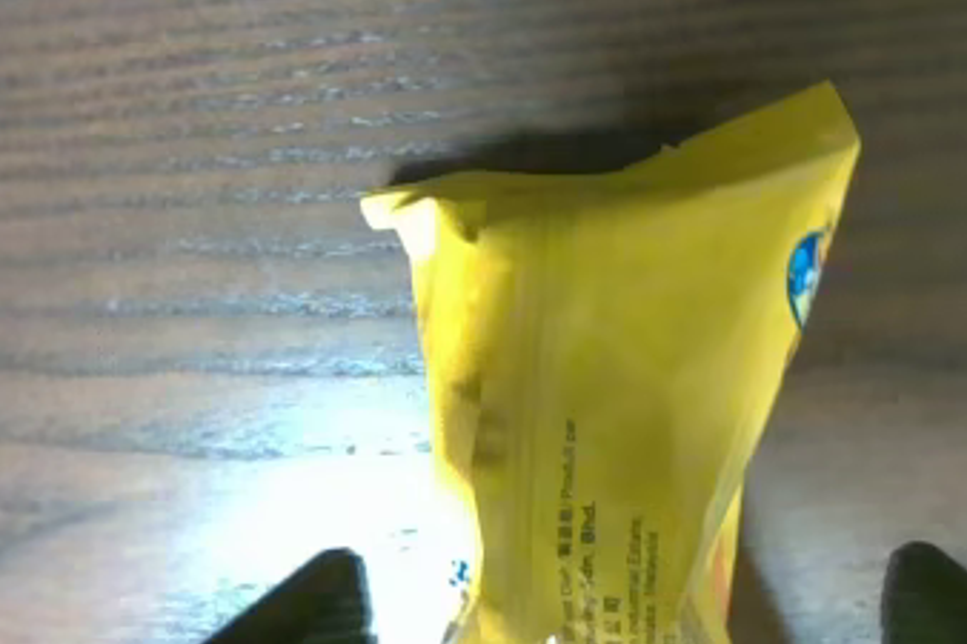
tool tip to the yellow packet located at x=613, y=287, distance please

It's 3.5 centimeters.

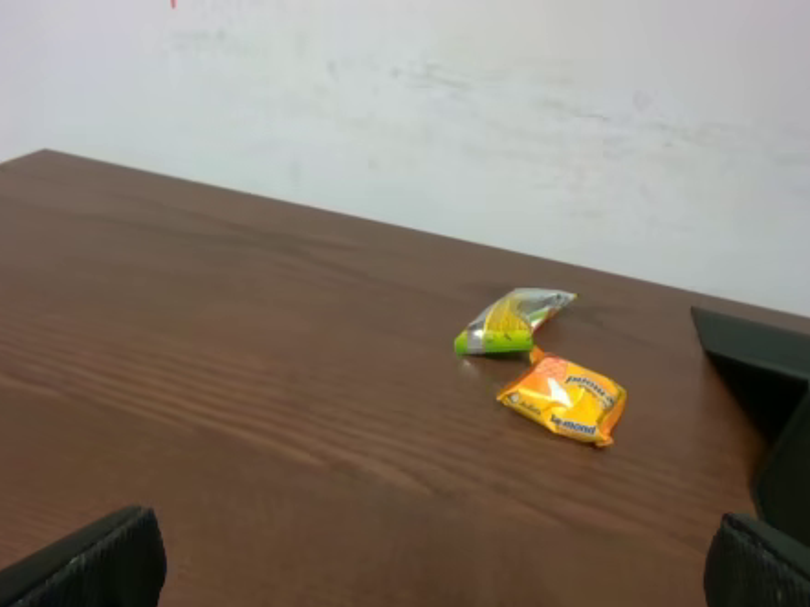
tool tip to the yellow packet located at x=567, y=397, distance please

It's 29.8 centimeters.

